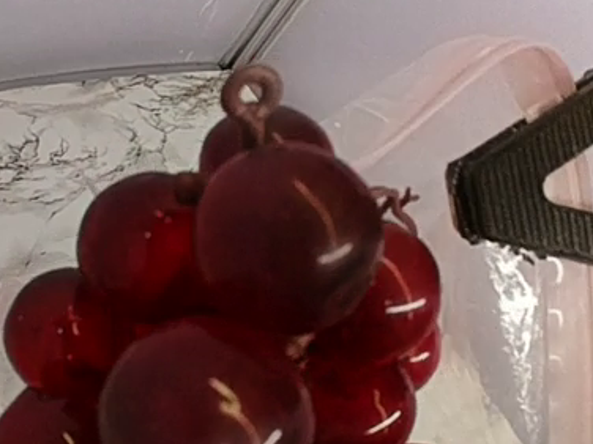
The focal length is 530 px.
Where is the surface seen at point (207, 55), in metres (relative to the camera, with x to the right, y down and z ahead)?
(-0.117, -0.221, 0.678)

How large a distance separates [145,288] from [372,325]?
0.112ft

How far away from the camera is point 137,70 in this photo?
0.592 metres

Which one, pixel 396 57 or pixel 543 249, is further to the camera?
pixel 396 57

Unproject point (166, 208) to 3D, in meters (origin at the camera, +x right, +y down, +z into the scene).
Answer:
(-0.020, -0.002, 0.079)

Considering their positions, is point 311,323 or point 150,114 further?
point 150,114

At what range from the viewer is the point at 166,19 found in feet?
1.832

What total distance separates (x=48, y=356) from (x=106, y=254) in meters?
0.020

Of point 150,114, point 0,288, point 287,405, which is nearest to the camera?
point 287,405

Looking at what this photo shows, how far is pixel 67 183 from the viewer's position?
416 mm

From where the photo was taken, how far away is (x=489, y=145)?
102 millimetres

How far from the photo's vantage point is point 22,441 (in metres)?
0.071

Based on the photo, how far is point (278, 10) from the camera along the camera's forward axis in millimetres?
653

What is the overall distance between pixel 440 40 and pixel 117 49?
357 millimetres

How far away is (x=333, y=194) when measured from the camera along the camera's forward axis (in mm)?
68

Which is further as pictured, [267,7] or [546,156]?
[267,7]

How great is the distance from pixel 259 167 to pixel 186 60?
0.631 metres

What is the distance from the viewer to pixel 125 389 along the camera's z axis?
6.0cm

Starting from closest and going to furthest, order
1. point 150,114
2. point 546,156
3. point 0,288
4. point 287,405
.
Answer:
point 287,405 < point 546,156 < point 0,288 < point 150,114

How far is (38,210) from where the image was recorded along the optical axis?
1.259ft

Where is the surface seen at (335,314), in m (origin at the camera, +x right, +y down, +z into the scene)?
(0.005, 0.012, 0.069)

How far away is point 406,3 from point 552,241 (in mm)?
549

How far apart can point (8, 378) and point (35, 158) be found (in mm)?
198
